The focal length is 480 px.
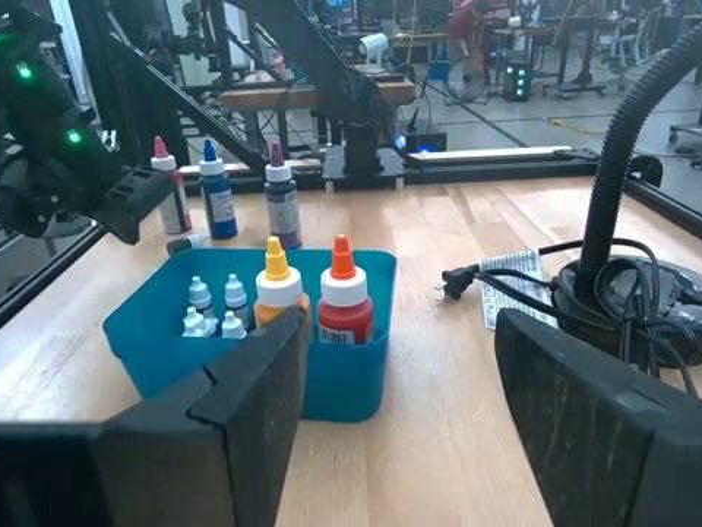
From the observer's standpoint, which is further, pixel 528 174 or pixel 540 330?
pixel 528 174

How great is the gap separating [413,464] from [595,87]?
4.534 meters

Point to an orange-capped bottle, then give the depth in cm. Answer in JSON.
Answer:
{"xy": [272, 286], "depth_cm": 27.1}

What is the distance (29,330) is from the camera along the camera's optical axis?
426 mm

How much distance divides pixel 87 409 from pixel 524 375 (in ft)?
1.090

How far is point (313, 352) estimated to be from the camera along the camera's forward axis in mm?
273

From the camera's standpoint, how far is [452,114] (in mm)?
3886

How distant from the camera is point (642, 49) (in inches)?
144.04

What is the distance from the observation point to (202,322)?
359 mm

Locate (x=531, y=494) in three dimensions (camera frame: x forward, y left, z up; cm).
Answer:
(25.0, -9.6, -12.3)

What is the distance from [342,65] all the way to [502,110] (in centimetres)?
368.1

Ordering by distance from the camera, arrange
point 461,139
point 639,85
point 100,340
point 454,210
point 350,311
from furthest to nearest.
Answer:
point 461,139 > point 454,210 > point 100,340 > point 639,85 > point 350,311

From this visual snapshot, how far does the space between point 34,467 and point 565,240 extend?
1.850 ft

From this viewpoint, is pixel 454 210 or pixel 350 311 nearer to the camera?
pixel 350 311

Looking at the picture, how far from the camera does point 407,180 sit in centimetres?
73.6

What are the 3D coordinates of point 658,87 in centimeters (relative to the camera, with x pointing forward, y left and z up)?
(31.9, -21.0, 12.0)

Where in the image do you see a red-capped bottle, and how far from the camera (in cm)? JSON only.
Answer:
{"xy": [344, 299], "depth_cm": 26.9}

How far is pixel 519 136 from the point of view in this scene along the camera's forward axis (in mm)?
3380

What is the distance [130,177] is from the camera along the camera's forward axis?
0.404 metres
